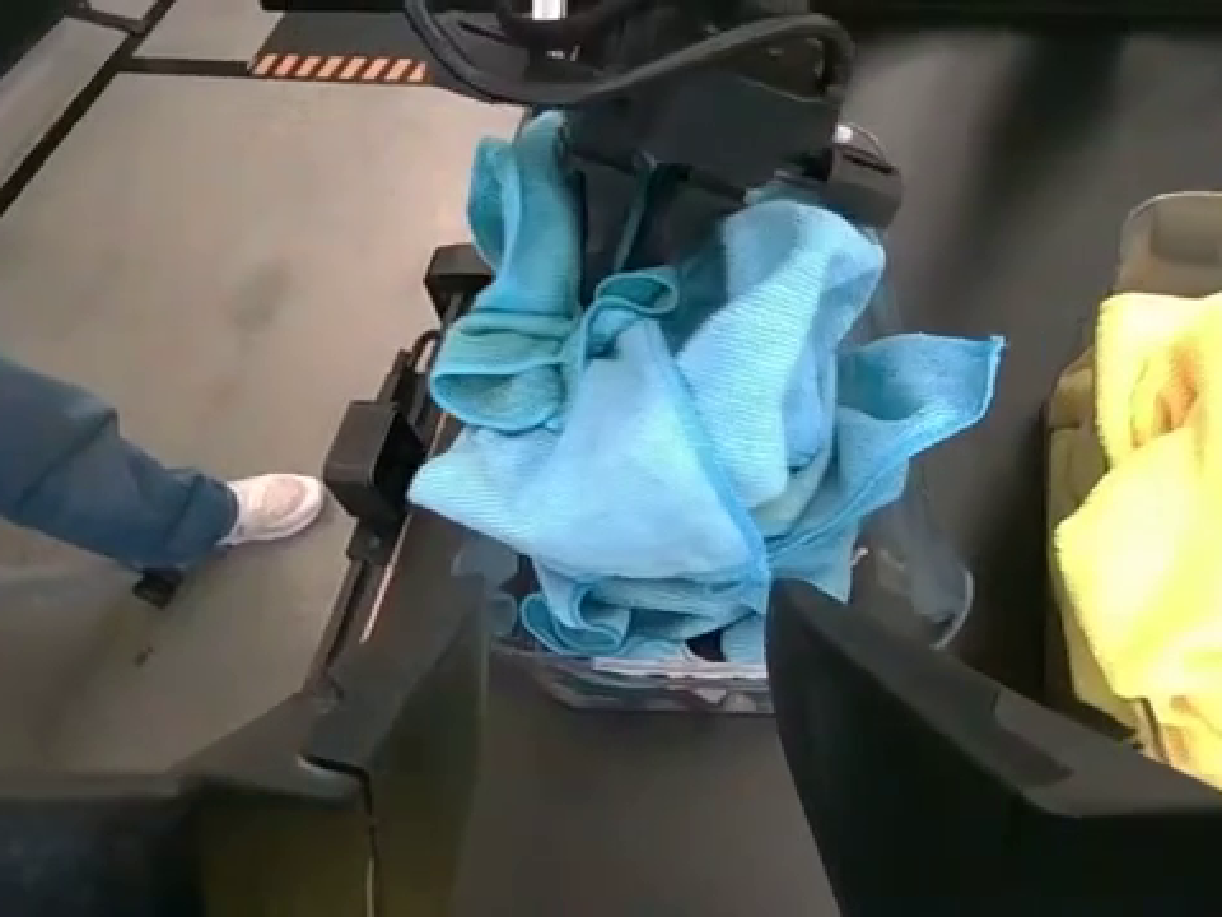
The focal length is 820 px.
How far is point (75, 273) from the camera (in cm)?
179.4
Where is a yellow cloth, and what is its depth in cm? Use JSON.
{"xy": [1210, 543], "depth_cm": 23.9}
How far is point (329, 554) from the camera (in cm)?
136.4
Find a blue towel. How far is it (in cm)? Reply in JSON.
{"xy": [681, 454], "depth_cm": 27.3}
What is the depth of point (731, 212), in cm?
30.2
